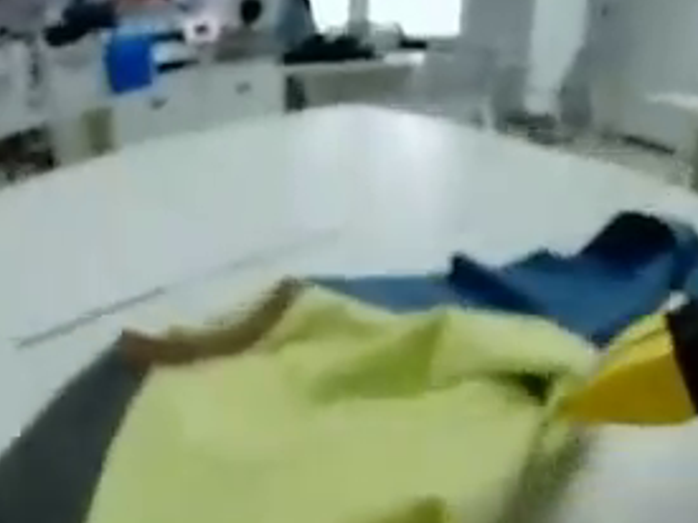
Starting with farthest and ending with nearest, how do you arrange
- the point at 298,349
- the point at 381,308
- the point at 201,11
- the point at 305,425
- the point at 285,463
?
the point at 201,11 → the point at 381,308 → the point at 298,349 → the point at 305,425 → the point at 285,463

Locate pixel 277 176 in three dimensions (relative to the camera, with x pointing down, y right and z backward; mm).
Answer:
(-103, -87, -647)

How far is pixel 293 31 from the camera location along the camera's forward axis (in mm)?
4273

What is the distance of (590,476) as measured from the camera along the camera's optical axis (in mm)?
203

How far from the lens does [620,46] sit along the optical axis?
3985 mm

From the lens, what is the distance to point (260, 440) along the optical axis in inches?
8.91

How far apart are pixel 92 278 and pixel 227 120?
199.0cm

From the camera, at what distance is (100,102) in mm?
1987

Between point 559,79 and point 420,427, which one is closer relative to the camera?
point 420,427

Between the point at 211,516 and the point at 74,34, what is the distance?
6.123 metres

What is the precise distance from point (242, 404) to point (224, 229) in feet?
0.867

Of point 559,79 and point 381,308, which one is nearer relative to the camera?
point 381,308

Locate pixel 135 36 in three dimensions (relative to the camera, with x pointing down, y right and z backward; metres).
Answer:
(-0.986, -0.950, -2.080)

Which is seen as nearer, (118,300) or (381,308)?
(381,308)

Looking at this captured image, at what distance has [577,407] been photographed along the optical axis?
0.178 meters

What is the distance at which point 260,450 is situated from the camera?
0.220 m

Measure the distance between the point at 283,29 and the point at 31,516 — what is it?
15.038ft

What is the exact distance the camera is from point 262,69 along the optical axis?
2320 mm

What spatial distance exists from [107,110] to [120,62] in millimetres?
227

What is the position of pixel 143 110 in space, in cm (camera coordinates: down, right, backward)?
(-62.9, -85.1, -204.4)

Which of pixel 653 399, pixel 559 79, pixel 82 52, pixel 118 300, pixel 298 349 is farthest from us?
pixel 559 79

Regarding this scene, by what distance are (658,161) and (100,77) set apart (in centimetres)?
367.6

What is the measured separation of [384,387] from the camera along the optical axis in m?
0.252
